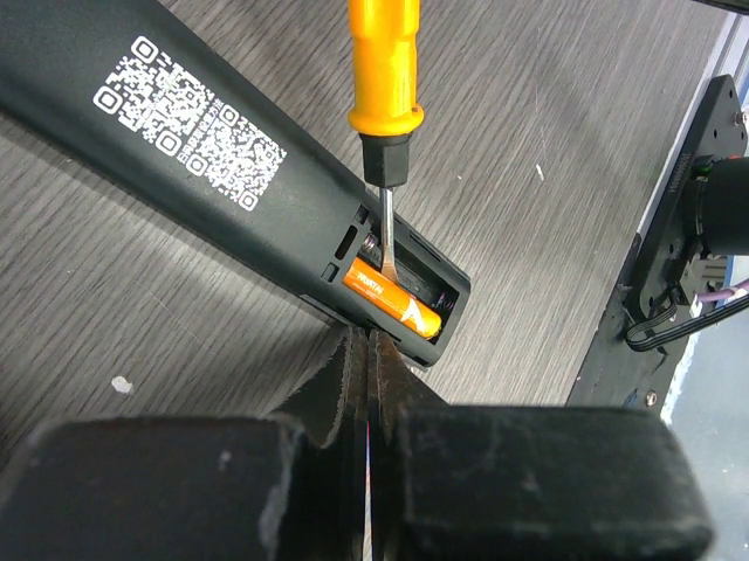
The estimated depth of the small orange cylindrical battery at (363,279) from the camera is 5.5 inches.
